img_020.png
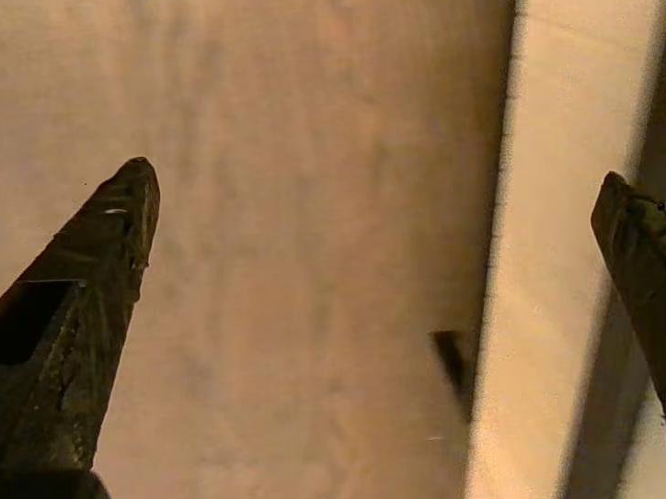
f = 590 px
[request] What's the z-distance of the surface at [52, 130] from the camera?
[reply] About 40.5 cm from the camera.
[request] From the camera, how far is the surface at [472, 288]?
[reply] 51.5 cm or so.
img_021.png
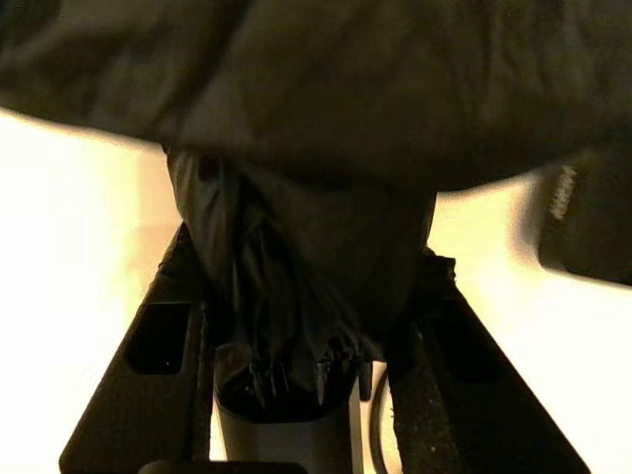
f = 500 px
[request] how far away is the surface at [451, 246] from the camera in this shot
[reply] Somewhere near 22.0 cm.
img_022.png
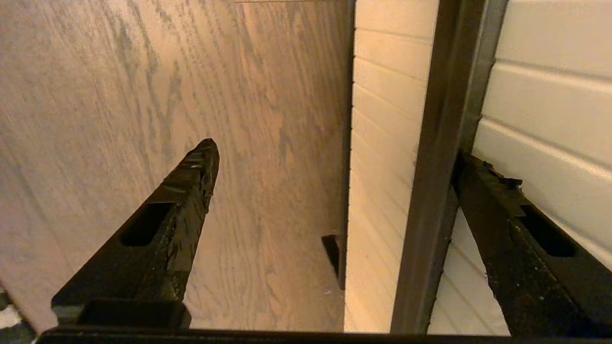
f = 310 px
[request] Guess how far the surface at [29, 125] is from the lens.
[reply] The surface at [29, 125] sits about 32.8 cm away.
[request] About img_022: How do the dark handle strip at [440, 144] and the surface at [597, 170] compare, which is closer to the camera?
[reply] That would be the surface at [597, 170].
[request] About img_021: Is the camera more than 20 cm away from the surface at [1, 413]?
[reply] Yes
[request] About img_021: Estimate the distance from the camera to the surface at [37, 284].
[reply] Close to 23.0 cm.
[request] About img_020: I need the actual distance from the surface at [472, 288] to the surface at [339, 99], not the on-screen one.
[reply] The distance is about 20.4 cm.
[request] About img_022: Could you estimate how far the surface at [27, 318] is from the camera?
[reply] Approximately 42.8 cm.
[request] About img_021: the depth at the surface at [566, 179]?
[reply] 22.0 cm.
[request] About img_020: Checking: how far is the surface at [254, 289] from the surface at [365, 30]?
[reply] Estimated: 21.7 cm.
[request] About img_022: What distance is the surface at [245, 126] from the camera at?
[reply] Its depth is about 38.2 cm.
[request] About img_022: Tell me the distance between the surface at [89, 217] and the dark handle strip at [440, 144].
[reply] Around 42.2 cm.
